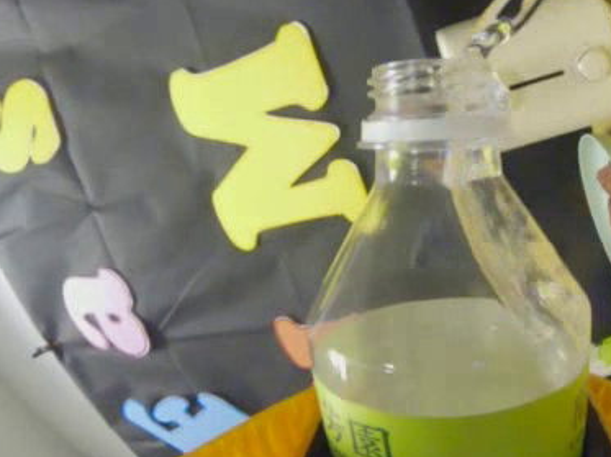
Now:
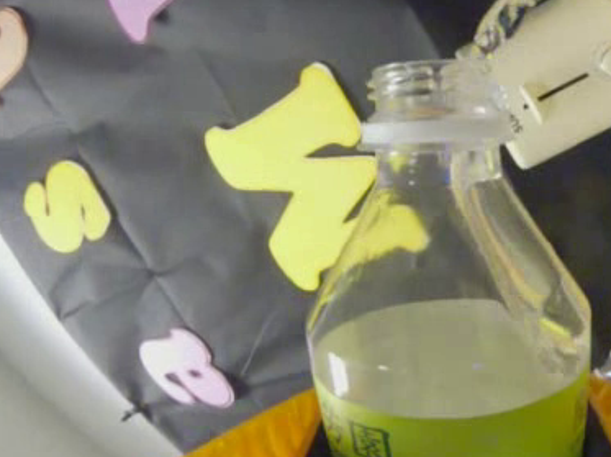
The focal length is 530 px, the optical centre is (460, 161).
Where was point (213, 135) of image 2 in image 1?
[179, 77]
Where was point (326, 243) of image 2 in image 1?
[271, 204]
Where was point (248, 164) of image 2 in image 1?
[207, 111]
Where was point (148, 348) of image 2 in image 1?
[72, 284]
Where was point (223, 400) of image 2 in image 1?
[138, 349]
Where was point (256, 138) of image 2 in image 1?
[221, 86]
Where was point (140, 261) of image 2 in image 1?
[80, 193]
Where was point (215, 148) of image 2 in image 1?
[178, 90]
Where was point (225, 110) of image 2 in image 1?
[195, 54]
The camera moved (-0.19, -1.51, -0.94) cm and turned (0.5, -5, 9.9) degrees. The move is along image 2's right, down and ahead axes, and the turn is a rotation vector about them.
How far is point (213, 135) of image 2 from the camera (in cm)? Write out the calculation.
In image 1: (179, 77)
Lens distortion: too large to triangulate
Depth by eye: about 83.2 cm
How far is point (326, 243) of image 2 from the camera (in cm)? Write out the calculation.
In image 1: (271, 204)
Lens distortion: too large to triangulate
Depth by eye: about 88.4 cm
